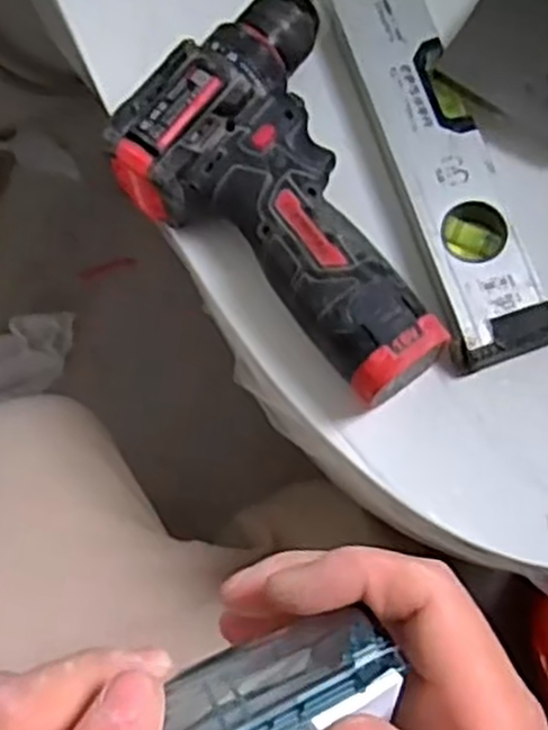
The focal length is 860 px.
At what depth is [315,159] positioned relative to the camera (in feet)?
1.48

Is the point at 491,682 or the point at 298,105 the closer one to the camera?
the point at 491,682

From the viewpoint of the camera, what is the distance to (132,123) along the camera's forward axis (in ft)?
1.44

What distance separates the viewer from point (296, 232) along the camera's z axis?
424 millimetres

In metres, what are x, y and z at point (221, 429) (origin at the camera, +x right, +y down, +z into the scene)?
(-0.054, 0.068, 0.899)

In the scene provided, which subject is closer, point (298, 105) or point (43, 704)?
point (43, 704)

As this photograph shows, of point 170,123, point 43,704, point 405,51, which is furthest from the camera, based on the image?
point 405,51

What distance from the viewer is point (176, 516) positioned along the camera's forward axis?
873 millimetres

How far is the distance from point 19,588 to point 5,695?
13.44 inches

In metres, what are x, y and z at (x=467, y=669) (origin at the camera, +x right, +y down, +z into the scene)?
(0.052, 0.082, 0.224)

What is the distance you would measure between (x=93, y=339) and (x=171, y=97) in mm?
536

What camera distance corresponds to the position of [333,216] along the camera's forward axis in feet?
1.43

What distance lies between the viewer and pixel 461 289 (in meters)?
0.44

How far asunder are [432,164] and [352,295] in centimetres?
9.9

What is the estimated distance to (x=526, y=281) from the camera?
43.9cm

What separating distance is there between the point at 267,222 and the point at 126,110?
88 mm

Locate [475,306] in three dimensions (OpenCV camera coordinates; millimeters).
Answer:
(103, -29, 436)

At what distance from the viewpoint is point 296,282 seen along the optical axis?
419mm

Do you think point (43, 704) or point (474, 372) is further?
point (474, 372)

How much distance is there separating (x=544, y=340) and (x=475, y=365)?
37 millimetres

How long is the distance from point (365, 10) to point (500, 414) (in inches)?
9.15

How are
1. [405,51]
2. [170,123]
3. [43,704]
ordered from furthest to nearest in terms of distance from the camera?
[405,51] > [170,123] > [43,704]

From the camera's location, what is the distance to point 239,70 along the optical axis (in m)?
0.45
